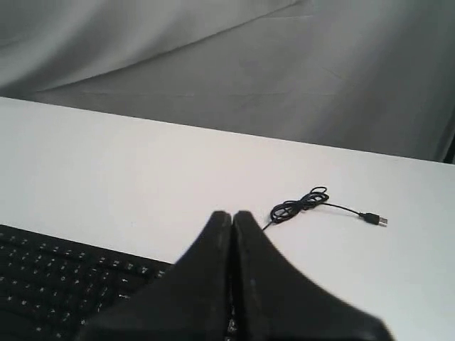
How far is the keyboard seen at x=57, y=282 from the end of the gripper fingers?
0.373 m
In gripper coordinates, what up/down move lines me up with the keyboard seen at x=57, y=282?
down: 0.210 m
